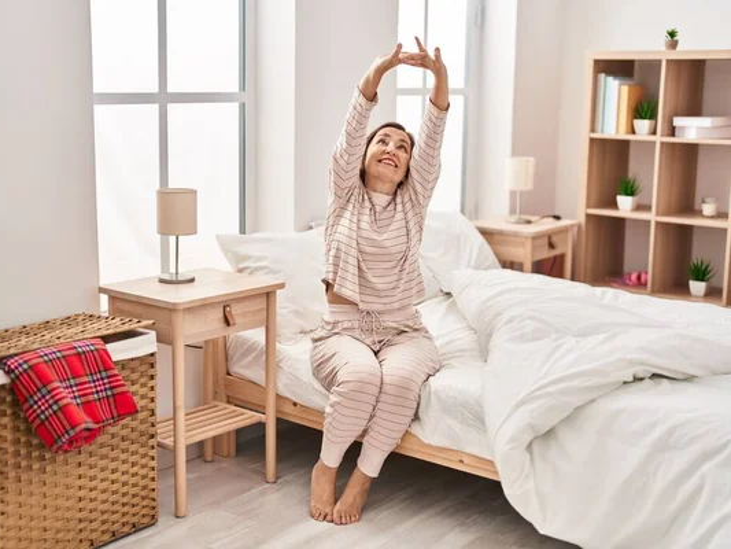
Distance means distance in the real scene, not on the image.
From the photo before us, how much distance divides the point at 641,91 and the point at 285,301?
2084 millimetres

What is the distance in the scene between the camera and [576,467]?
8.88 ft

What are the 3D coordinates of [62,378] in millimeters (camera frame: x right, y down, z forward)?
(-737, 252, 2585)

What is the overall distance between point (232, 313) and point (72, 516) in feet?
2.41

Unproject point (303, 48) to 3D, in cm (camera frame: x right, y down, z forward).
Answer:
(-22, -81, 382)

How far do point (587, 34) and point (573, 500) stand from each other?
290 centimetres

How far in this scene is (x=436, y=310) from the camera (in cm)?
383

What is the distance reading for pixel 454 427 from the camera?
300 cm

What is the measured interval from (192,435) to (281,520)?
37 cm

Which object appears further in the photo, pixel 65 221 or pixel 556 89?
pixel 556 89

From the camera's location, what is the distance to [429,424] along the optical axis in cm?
305

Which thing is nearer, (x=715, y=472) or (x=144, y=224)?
(x=715, y=472)

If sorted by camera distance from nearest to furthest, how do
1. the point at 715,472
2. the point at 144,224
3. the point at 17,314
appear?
the point at 715,472 < the point at 17,314 < the point at 144,224

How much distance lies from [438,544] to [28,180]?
1517 millimetres

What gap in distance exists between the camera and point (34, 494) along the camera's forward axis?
2.66 meters

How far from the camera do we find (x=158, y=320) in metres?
3.01

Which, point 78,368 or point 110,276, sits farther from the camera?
point 110,276

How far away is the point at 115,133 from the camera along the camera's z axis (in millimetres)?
3397

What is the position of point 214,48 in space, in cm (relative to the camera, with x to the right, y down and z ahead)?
(-53, -79, 373)

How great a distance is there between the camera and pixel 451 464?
3048 millimetres

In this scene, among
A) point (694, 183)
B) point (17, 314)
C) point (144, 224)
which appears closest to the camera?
point (17, 314)

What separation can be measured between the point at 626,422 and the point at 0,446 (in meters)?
1.53

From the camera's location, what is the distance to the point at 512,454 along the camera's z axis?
275cm
